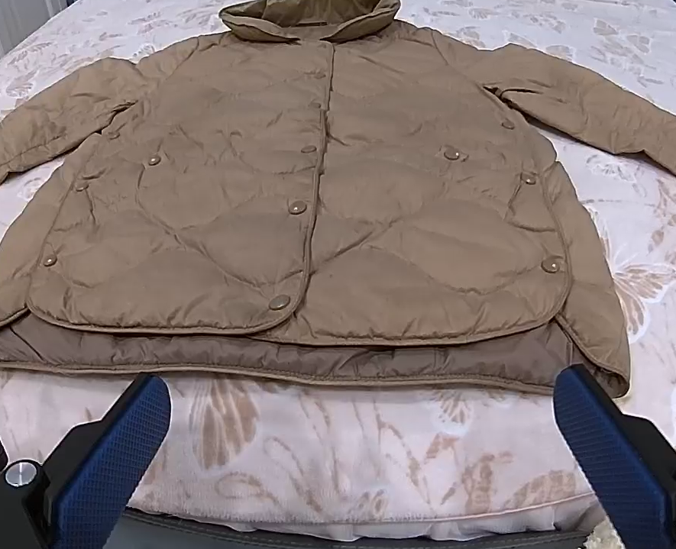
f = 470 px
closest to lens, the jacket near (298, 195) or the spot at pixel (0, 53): jacket near (298, 195)
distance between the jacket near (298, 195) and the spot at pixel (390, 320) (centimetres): 12.7
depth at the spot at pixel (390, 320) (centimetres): 26.9
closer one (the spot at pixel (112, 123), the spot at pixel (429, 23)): spot at pixel (112, 123)
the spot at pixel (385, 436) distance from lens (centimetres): 26.6
